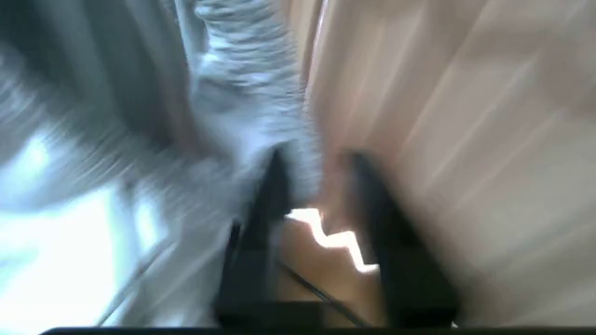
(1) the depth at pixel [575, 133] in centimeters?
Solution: around 51cm
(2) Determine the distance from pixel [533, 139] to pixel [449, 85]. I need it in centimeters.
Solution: around 18cm
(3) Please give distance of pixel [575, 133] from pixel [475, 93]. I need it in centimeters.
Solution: around 17cm
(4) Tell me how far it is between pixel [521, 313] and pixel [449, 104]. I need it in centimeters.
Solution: around 55cm
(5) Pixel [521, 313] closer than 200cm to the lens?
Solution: yes
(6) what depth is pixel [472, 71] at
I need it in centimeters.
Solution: around 52cm
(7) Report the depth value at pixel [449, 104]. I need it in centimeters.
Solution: around 58cm
